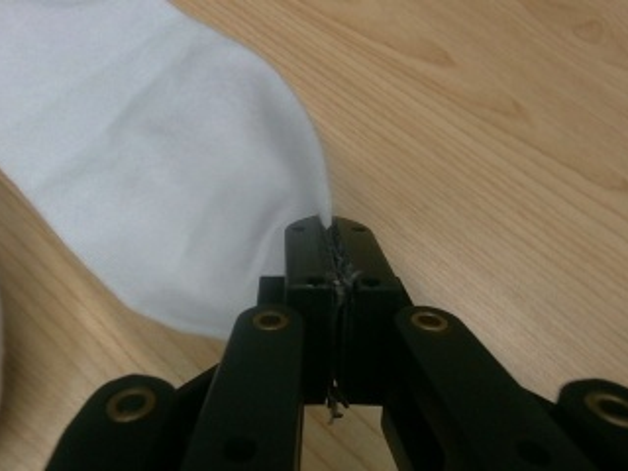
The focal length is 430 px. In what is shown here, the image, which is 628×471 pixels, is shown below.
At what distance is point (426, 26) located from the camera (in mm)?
184

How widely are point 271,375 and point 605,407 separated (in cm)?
4.5

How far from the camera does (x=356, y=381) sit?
8.1 cm

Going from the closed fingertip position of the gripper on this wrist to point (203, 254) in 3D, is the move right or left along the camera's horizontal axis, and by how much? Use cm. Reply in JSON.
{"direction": "left", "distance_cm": 3.4}

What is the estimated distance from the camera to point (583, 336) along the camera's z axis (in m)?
0.15

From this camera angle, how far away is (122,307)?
13.1 cm

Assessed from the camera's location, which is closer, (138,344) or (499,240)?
(138,344)

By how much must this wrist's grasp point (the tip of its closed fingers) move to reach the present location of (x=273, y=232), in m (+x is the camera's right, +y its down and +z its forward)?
(-0.013, -0.007, 0.019)

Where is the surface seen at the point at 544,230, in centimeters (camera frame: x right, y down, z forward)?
(8.5, -0.2, 16.4)

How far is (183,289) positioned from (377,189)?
78 millimetres

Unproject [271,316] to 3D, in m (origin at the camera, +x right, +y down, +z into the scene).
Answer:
(-0.007, 0.014, 0.074)

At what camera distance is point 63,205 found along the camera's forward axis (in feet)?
0.42

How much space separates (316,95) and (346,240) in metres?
0.09

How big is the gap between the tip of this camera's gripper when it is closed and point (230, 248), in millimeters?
31

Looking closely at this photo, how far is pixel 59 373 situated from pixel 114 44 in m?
0.12

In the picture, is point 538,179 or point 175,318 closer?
point 175,318

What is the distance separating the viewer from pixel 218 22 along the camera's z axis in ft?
0.55

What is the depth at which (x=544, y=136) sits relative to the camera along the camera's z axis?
0.18 m

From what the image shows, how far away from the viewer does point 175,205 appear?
0.13 metres

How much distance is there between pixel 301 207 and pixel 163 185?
0.04m

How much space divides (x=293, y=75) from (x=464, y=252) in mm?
92

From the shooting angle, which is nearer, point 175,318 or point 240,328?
point 240,328

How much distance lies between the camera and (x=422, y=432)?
6.8cm

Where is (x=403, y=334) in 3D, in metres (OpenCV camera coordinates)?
(0.014, 0.016, 0.070)

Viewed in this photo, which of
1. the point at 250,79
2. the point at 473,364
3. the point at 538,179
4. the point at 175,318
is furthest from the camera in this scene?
the point at 538,179

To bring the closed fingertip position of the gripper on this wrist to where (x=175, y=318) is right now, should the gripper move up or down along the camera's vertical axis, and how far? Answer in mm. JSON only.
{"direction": "down", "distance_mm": 18}

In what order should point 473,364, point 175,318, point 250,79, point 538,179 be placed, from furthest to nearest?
point 538,179
point 250,79
point 175,318
point 473,364
